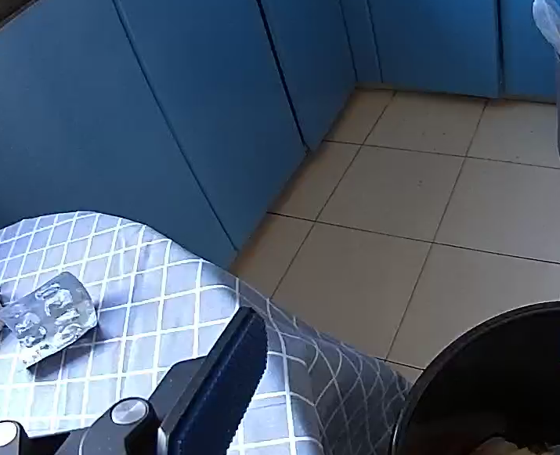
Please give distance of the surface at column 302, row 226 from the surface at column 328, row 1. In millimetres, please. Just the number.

614

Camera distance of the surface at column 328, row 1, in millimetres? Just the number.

1217

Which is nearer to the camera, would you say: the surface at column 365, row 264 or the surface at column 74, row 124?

surface at column 74, row 124

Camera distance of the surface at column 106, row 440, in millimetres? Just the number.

74

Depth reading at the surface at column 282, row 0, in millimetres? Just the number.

1058

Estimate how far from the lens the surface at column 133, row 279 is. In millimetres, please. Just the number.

323

